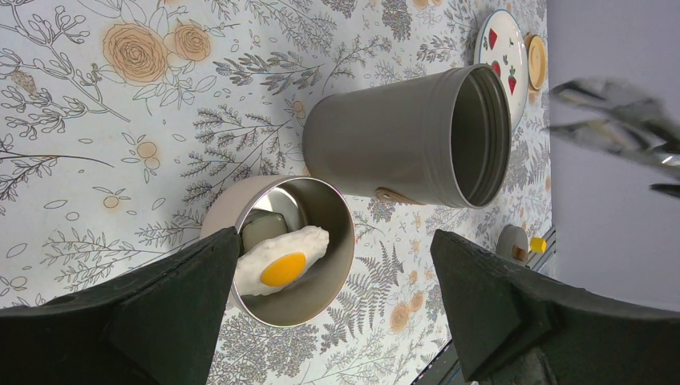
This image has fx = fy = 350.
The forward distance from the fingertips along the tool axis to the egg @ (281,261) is 2.0 inches.
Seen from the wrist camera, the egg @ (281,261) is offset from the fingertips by 1.7 inches left.
